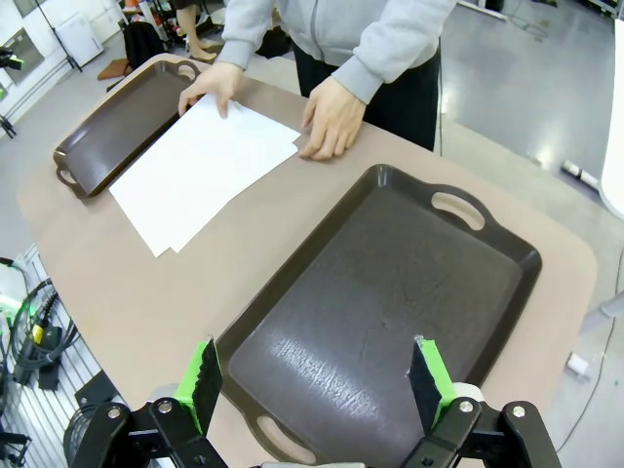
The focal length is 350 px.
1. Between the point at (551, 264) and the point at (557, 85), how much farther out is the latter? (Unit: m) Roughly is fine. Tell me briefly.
1.5 meters farther.
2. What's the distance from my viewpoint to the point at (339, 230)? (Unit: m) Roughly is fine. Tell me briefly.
Maybe 0.5 meters.
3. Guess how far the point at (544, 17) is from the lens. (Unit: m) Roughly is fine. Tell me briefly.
Roughly 2.4 meters from the viewpoint.
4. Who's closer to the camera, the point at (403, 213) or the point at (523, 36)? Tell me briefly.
The point at (403, 213) is the nearer one.
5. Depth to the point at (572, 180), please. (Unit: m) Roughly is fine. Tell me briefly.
I'd estimate 1.5 meters.
